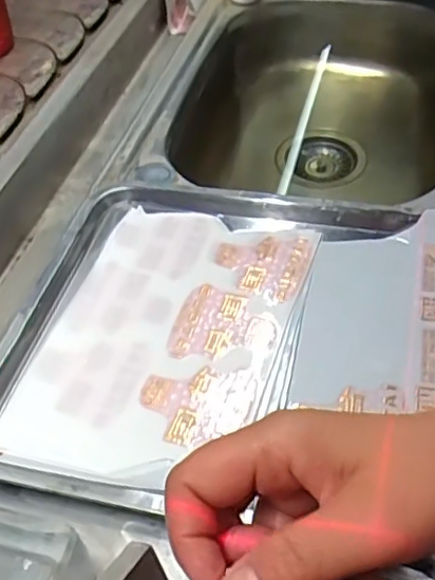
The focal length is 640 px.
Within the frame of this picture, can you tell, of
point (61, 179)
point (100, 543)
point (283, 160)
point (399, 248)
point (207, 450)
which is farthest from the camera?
point (283, 160)

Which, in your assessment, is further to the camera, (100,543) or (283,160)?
(283,160)

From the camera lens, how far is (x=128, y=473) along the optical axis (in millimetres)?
396

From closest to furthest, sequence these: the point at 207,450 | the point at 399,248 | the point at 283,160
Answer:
the point at 207,450
the point at 399,248
the point at 283,160

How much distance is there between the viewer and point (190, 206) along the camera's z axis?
1.853ft

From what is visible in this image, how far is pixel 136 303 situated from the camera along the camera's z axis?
497 millimetres

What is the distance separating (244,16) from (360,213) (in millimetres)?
461

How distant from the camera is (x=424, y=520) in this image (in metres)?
0.204

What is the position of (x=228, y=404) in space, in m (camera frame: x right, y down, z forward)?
(0.008, 0.076, 0.429)

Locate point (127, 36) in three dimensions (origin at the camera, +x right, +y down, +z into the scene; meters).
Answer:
(-0.104, -0.294, 0.740)

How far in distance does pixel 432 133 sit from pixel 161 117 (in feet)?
1.119

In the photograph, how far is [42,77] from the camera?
2.250ft

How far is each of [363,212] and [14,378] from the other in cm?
30.3

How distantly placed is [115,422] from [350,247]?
0.769ft

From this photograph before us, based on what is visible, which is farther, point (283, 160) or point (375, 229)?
point (283, 160)

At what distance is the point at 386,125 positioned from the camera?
77.8 cm

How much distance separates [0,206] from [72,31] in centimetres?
29.3

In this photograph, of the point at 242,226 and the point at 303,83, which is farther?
the point at 303,83

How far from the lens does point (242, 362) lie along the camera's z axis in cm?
45.1

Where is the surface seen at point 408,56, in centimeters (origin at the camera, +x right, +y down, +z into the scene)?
(24.3, -29.7, 80.1)

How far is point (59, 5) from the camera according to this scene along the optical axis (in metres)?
0.817

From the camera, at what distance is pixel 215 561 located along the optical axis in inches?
8.89

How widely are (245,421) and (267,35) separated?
2.132ft
